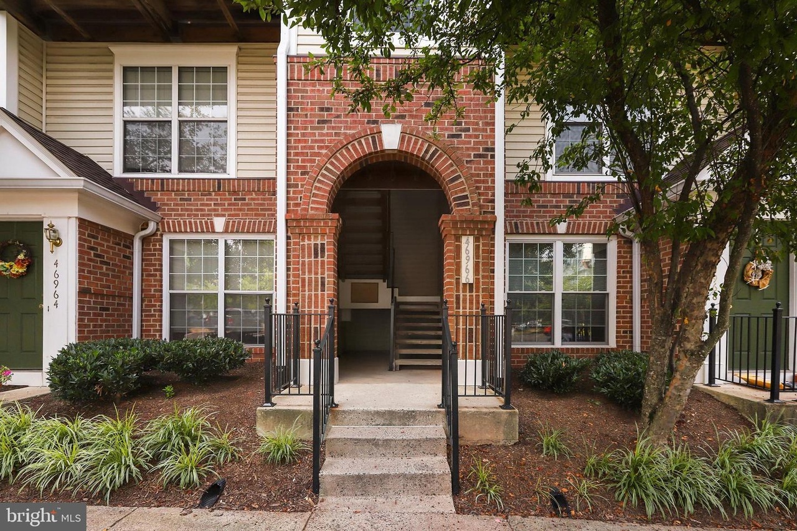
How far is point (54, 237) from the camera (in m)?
5.391
